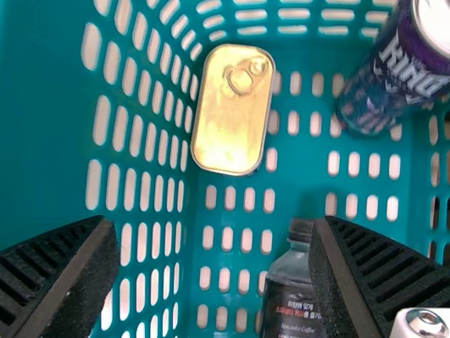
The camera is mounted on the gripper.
(1) Determine the length of the gold-lidded tin. (Unit: inches)
Solution: around 4.1 inches
(2) Ignore everything else; how wide is the gold-lidded tin? (Unit: inches)
Solution: around 2.2 inches
(3) When you look at this photo, can you tell me which of the two, the basket or the gold-lidded tin, is positioned farther away from the camera that took it?
Solution: the gold-lidded tin
(4) Give an estimate of the distance between the gold-lidded tin near (230, 130) and the basket near (85, 100). (Unit: inches)
Solution: around 4.8 inches
